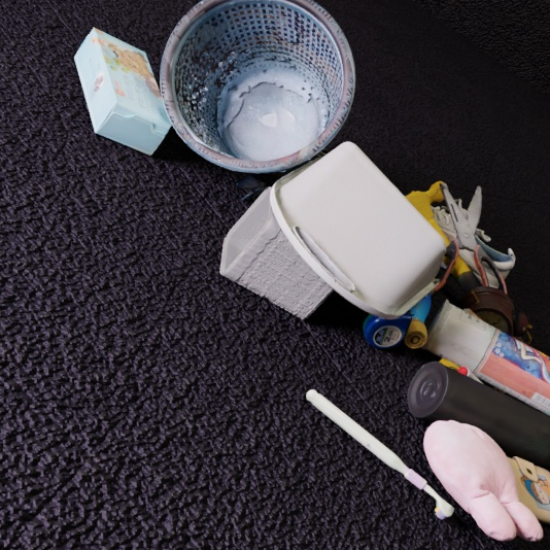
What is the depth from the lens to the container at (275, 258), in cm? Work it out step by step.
Opposite edges: (244, 212), (305, 318)
Actual span parallel to the image plane ≈ 13.7 cm
Span in pixels = √((305 − 244)² + (318 − 212)²) = 122 px
Focal length ≈ 950 px
Depth = focal length × actual span / span in pixels = 950 × 13.7 / 122 = 106.7 cm
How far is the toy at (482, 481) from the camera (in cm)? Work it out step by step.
Opposite edges: (437, 420), (530, 541)
Actual span parallel to the image plane ≈ 16.2 cm
Span in pixels = √((530 − 437)² + (541 − 420)²) = 153 px
Depth = focal length × actual span / span in pixels = 950 × 16.2 / 153 = 100.6 cm
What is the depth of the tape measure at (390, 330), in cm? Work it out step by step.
Opposite edges: (362, 328), (408, 328)
Actual span parallel to the image plane ≈ 5.5 cm
Span in pixels = 408 − 362 = 46 px
Depth = focal length × actual span / span in pixels = 950 × 5.5 / 46 = 113.6 cm
